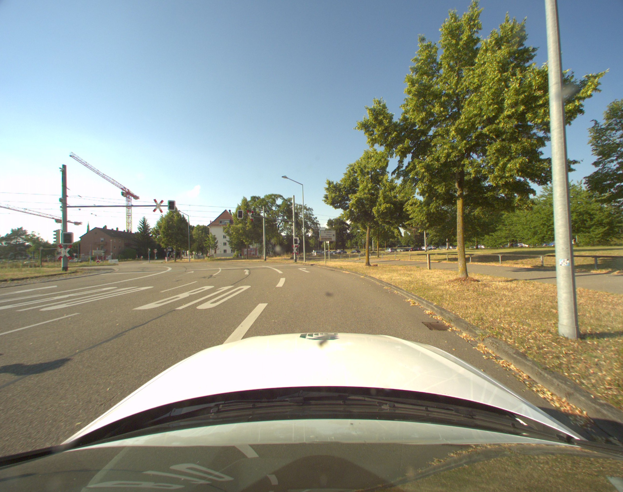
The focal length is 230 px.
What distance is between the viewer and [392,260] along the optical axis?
24989mm

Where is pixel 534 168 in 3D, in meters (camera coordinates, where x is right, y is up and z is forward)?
(5.56, 1.92, 5.93)

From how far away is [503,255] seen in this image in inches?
760

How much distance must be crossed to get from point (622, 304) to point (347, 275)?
9.75m

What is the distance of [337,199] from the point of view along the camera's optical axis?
59.3 ft

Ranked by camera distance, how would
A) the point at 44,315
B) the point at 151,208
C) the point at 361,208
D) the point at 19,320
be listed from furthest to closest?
the point at 151,208
the point at 361,208
the point at 44,315
the point at 19,320

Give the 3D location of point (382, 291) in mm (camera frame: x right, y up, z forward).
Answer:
(2328, -1623, 8112)

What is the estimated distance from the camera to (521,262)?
14.7 metres

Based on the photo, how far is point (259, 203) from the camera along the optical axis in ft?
153

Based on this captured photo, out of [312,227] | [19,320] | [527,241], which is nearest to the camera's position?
[19,320]

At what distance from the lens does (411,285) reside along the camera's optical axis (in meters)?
8.52

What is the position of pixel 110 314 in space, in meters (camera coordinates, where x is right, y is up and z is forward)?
(-5.20, -1.74, 5.91)

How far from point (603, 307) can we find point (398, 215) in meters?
13.3

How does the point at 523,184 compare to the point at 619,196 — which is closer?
the point at 523,184

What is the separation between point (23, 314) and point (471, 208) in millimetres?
14654

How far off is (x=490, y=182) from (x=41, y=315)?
40.0 ft

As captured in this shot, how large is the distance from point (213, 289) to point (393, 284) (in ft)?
23.8

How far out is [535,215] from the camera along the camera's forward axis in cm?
3531

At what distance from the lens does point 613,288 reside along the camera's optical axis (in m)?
6.51

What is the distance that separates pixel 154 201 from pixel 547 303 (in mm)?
27153

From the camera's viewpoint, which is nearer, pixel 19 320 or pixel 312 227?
pixel 19 320

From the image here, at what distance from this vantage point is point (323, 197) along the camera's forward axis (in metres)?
18.0

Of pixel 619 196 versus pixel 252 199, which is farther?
pixel 252 199
